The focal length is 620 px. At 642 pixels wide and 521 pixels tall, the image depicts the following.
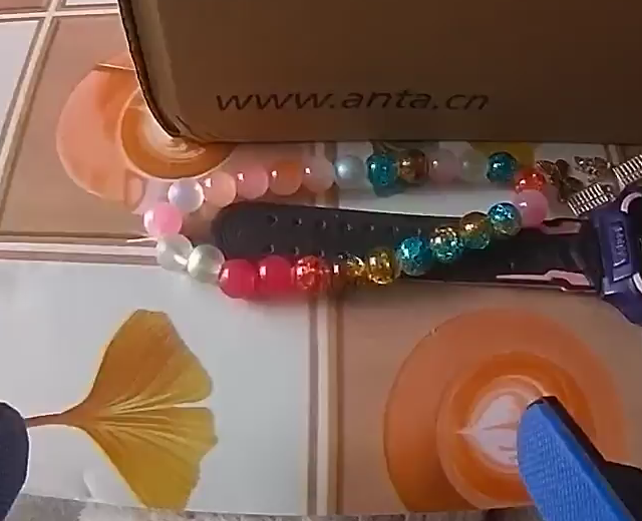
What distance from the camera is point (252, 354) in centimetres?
15.3

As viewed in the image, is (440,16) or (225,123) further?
(225,123)

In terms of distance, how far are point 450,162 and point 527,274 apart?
3.9 cm

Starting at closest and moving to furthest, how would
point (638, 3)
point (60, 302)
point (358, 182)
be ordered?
point (638, 3), point (60, 302), point (358, 182)

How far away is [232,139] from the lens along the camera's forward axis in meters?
0.18

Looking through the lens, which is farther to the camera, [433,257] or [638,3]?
[433,257]

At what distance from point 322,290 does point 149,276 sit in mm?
46

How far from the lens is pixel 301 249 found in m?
0.16

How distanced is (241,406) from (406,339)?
1.79 inches

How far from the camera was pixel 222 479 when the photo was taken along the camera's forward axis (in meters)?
0.14

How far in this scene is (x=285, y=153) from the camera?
0.18m

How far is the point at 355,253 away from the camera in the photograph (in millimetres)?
165

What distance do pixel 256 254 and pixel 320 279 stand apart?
0.065 ft

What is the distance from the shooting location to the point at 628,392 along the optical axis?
0.15 metres

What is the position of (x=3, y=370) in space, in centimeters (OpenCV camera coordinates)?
(-8.3, 3.0, 14.6)

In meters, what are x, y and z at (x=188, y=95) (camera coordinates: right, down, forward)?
(-0.035, -0.044, 0.156)

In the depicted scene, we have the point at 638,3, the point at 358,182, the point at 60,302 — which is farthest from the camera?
the point at 358,182

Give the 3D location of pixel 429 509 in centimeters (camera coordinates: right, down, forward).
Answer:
(2.8, 6.2, 14.3)

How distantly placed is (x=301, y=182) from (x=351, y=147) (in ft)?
0.07

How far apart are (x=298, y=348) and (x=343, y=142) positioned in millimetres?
65

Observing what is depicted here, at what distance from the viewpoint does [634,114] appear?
17.4cm

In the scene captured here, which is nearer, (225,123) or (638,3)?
(638,3)

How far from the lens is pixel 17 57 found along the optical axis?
18.9cm
